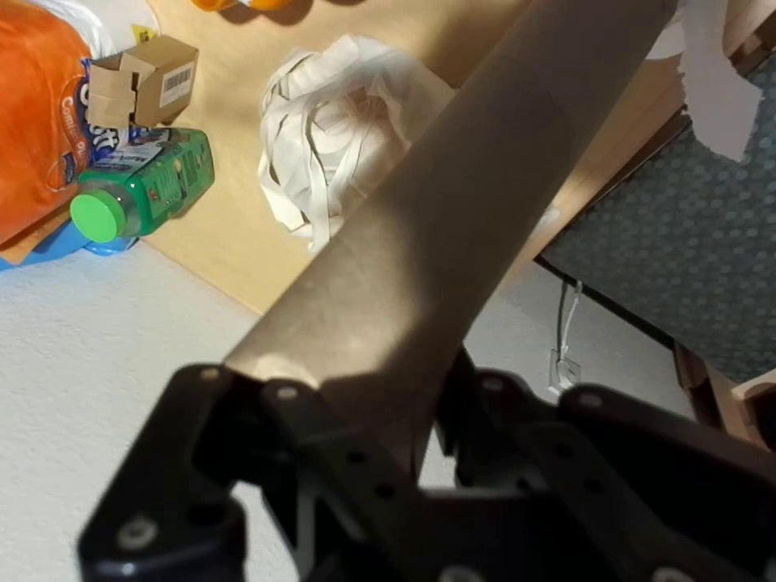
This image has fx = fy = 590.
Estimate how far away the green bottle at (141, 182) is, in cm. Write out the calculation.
Actual size ≈ 10.4 cm
Opposite edges: (120, 147), (165, 220)
Size in the image = √((165 - 120)² + (220 - 147)²) = 86 px
Distance = focal length · actual size / size in the image = 590 · 10.4 / 86 = 71.3 cm
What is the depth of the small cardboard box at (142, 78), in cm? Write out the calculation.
Actual size ≈ 9.2 cm
Opposite edges: (141, 125), (143, 43)
Size in the image = √((143 - 141)² + (125 - 43)²) = 82 px
Distance = focal length · actual size / size in the image = 590 · 9.2 / 82 = 66.2 cm
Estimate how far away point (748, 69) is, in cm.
82.3
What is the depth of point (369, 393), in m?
0.128
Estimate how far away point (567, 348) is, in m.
1.234
